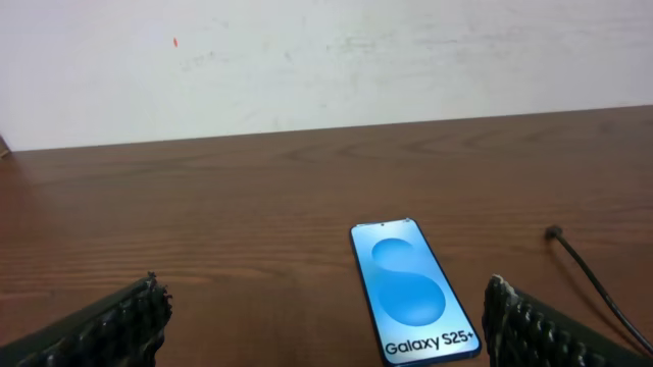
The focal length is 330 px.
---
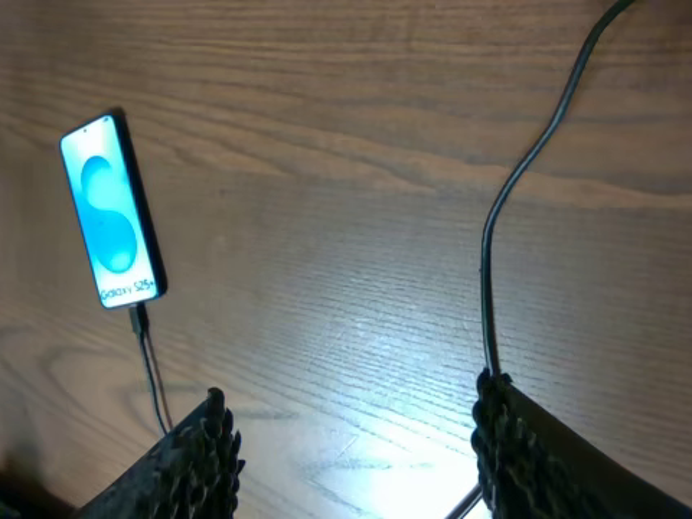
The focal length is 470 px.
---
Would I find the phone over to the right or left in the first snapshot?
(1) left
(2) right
2
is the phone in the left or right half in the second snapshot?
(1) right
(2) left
2
